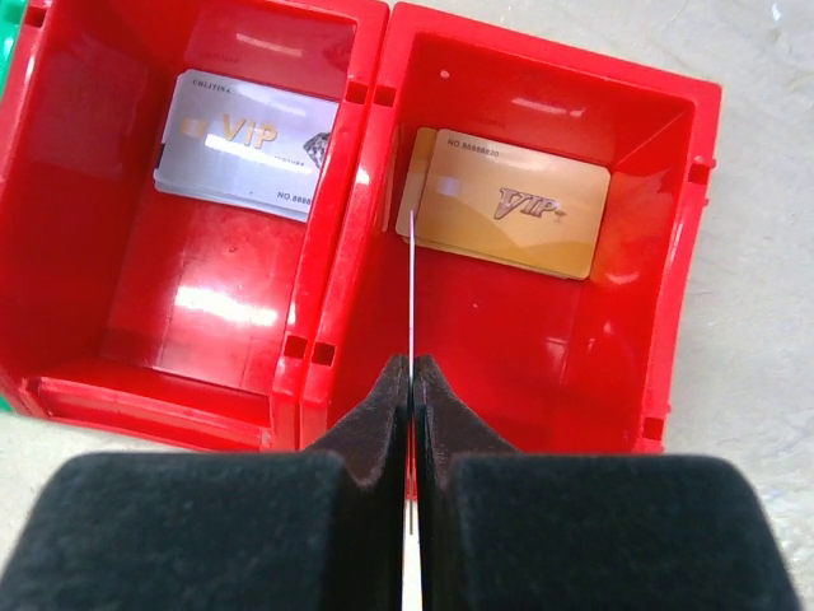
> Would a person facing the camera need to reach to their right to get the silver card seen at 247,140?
yes
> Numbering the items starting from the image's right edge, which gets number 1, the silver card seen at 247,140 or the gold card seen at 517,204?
the gold card
